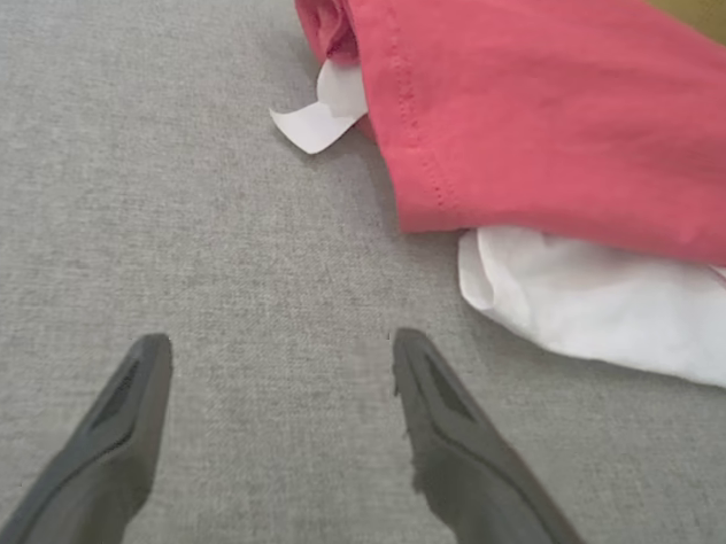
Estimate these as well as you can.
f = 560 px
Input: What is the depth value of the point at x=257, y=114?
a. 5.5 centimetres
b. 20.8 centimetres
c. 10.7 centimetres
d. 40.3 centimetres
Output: b
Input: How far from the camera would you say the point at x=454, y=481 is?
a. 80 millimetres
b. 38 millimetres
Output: a
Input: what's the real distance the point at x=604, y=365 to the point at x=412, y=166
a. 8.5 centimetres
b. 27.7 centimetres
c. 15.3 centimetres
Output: a
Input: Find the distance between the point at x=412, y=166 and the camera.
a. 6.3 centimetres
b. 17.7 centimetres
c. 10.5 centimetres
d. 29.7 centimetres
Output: b
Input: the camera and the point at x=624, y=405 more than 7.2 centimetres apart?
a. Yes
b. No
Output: a
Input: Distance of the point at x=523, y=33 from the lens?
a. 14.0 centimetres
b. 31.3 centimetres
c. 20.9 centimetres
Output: c
